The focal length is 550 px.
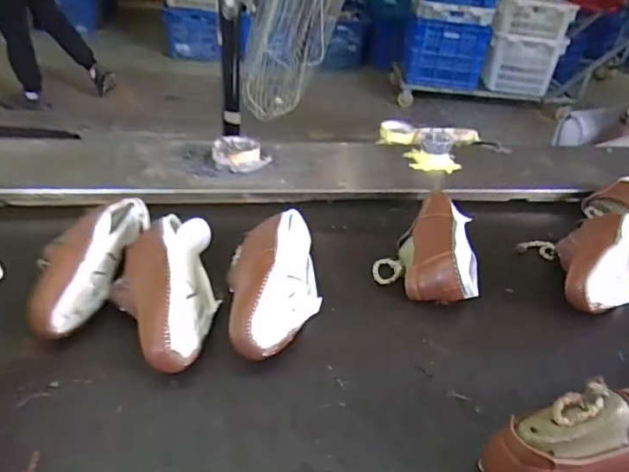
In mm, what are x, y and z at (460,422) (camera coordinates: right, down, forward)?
(152, 194, 570)

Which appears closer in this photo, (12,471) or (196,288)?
(12,471)

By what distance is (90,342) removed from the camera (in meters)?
0.64

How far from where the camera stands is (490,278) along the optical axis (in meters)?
0.81

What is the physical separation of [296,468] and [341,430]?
63 mm

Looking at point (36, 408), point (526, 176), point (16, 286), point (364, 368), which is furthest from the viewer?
point (526, 176)

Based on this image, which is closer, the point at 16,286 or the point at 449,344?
the point at 449,344

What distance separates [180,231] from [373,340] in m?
0.29

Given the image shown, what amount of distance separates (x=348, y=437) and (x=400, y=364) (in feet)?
0.39

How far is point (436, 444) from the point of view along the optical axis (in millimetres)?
543

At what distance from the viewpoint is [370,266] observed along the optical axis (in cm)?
80.1

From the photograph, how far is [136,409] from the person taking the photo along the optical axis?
552mm

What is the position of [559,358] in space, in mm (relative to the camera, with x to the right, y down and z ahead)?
(298, 150, 667)

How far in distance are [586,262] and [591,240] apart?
0.235ft

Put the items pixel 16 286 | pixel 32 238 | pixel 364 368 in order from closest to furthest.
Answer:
1. pixel 364 368
2. pixel 16 286
3. pixel 32 238

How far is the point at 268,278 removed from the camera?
2.075 ft

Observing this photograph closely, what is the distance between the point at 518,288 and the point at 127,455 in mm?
566

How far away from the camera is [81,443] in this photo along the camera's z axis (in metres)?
0.51

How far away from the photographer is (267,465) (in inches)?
19.96

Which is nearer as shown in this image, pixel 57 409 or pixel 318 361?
pixel 57 409

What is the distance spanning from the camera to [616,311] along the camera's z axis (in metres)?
0.77

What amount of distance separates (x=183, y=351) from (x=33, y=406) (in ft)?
0.50

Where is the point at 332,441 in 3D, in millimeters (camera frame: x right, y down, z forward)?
(18, 200, 536)
